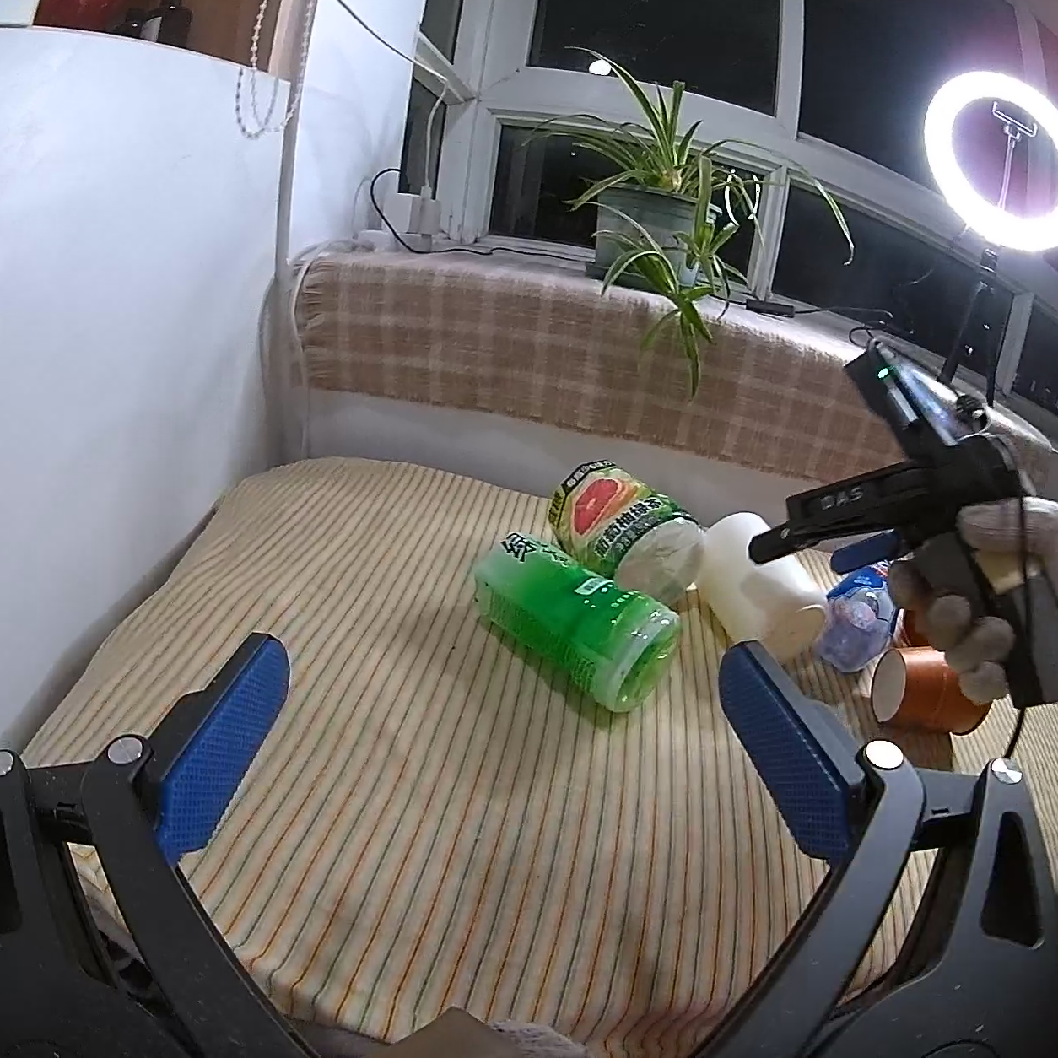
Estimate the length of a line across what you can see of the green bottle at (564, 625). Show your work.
Real span: about 5.3 cm
Edges: (545, 657), (596, 576)
Span in pixels = sqrt((596 - 545)^2 + (657 - 576)^2) = 96 px
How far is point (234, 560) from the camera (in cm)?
33.9
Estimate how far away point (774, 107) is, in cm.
79.3
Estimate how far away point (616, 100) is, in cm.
86.3
